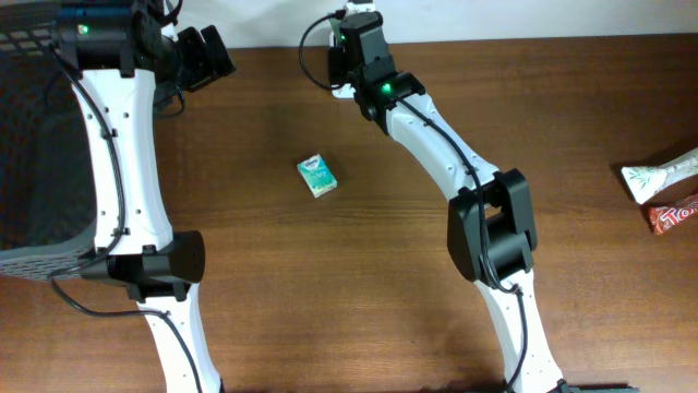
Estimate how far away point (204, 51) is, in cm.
63.1
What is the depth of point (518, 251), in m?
0.595
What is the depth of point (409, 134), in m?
0.657
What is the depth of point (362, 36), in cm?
68.5
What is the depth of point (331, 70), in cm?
83.5
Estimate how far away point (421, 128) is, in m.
0.638
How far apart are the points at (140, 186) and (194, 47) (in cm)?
23.1
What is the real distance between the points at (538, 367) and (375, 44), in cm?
48.8
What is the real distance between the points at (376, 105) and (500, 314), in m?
0.324
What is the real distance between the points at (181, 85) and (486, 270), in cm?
43.9
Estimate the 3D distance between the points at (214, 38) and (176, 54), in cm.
8.4
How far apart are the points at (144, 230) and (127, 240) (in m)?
0.020
